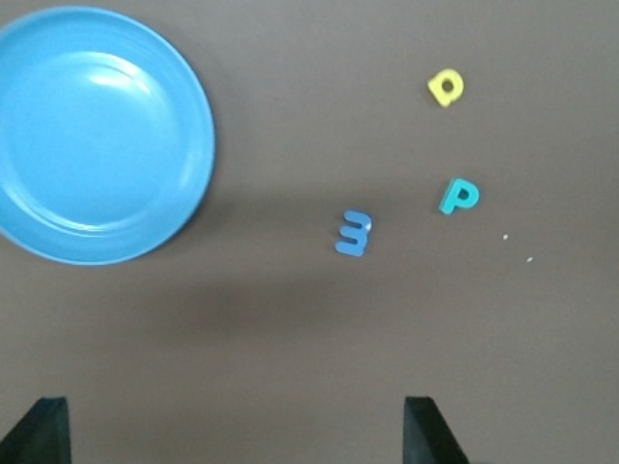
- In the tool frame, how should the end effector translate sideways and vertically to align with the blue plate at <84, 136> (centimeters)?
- 14 cm left / 8 cm up.
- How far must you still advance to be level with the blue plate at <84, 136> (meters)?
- 0.30 m.
